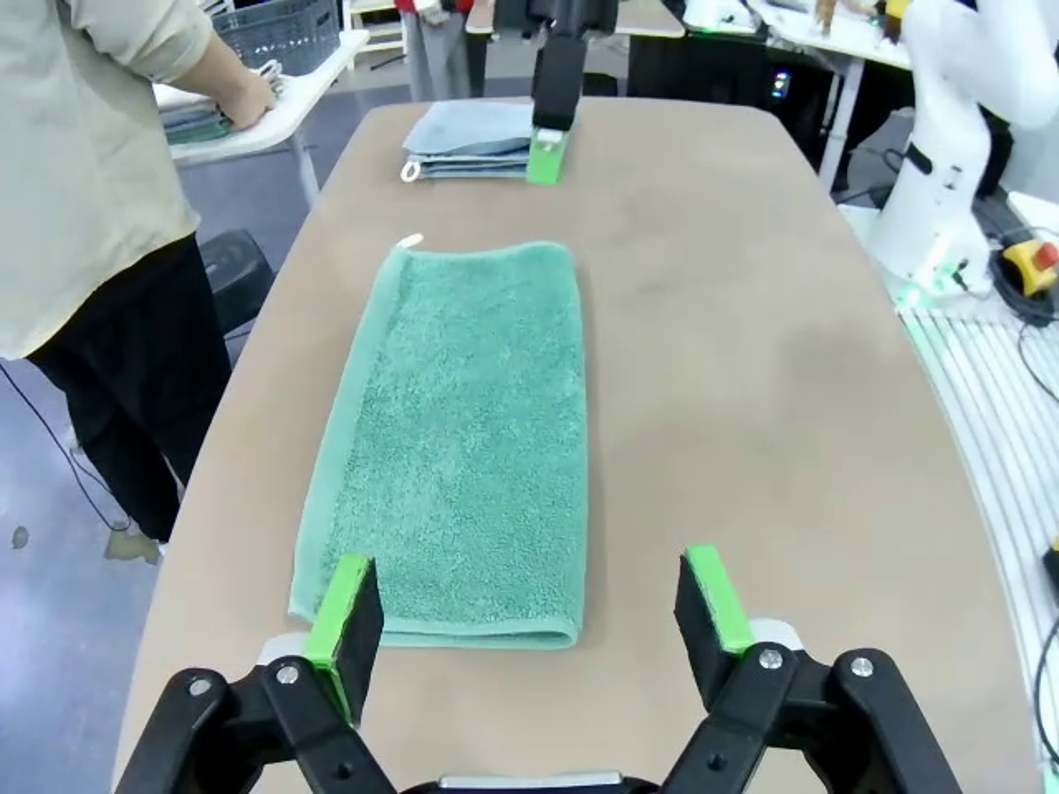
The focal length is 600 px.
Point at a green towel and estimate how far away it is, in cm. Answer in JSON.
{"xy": [450, 475], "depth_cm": 39.3}
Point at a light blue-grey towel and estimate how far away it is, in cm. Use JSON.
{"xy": [460, 139], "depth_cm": 65.4}
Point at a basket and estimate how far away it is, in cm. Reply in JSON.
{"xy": [292, 32], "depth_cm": 88.3}
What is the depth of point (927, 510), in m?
0.36
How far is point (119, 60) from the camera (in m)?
0.44
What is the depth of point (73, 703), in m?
1.05
